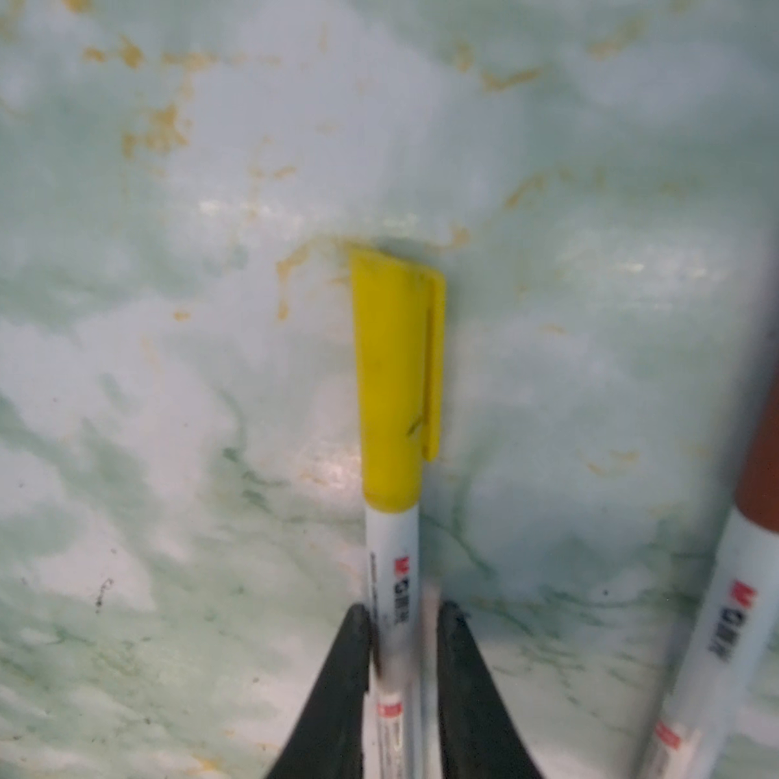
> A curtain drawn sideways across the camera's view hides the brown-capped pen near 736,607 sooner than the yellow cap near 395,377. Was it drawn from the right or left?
right
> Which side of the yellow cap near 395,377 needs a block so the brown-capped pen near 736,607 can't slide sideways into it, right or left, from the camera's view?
right
